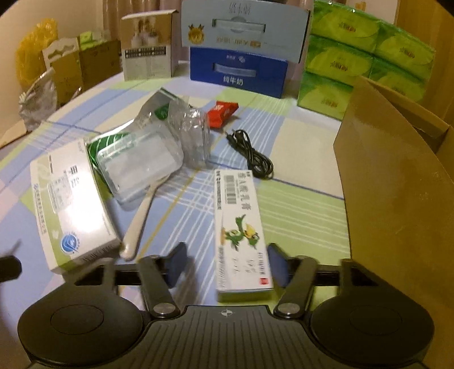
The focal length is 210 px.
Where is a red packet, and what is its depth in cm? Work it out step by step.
Position in the image: (221, 112)
Endpoints: (213, 106), (228, 119)
Span in the image = √((228 - 213)² + (119 - 106)²) = 20 px
True span ≈ 3.1 cm
Depth = focal length × true span / span in the image = 210 × 3.1 / 20 = 32.5 cm
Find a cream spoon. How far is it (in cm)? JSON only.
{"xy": [139, 224], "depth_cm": 19.0}
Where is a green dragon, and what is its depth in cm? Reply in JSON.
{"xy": [241, 230], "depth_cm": 16.6}
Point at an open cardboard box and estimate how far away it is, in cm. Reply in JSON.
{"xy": [397, 184], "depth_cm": 12.3}
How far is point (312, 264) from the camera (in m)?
0.09
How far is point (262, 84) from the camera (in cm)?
41.4
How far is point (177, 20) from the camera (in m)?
0.38
